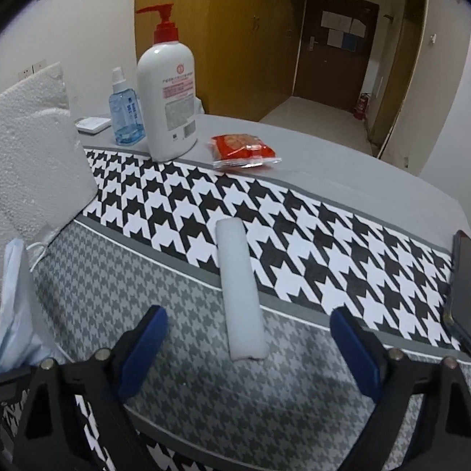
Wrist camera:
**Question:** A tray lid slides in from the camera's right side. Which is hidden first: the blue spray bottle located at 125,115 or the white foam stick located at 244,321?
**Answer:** The white foam stick.

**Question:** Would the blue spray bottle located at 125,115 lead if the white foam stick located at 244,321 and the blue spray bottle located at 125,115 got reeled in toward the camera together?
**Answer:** No.

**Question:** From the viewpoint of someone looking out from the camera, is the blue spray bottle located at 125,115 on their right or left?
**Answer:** Left.

